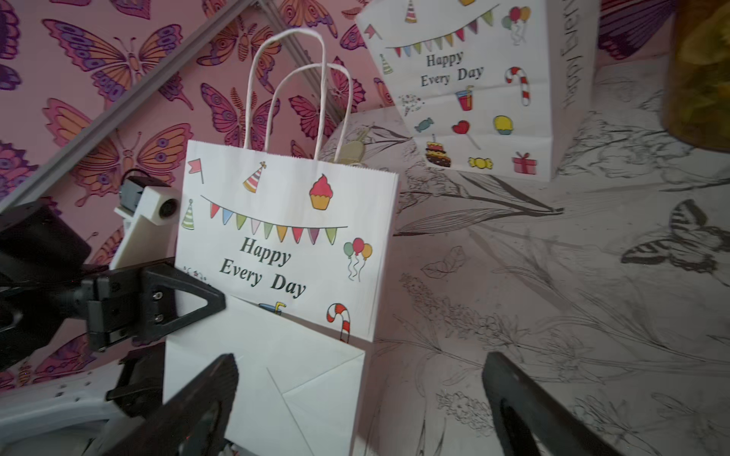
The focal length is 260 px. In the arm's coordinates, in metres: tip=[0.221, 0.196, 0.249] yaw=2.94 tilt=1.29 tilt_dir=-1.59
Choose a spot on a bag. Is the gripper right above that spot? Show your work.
Bag: at (490, 86)
Going straight down, the gripper lands at: (496, 445)
Offset right in the image: about 0.128 m (measured parallel to the ground, though from here the point appears left of the landing spot)
Offset up in the image: about 0.298 m
Image right, in the arm's axes = (cos(yaw), sin(yaw)) = (cos(2.94), sin(2.94)) = (-0.980, 0.200)
Image up, in the arm's axes = (-sin(yaw), cos(yaw)) = (-0.200, -0.980)
Move = offset right * image right + offset up * image up = 0.128 * (-0.980, 0.200) + 0.298 * (-0.200, -0.980) = (-0.185, -0.266) m
Target = tip + move = (0.221, 0.196) + (-0.185, -0.266) = (0.036, -0.070) m
Length of the move = sqrt((-0.185)^2 + (-0.266)^2) = 0.324 m
Lined up (within 0.02 m)? 0.324 >= 0.02, so no
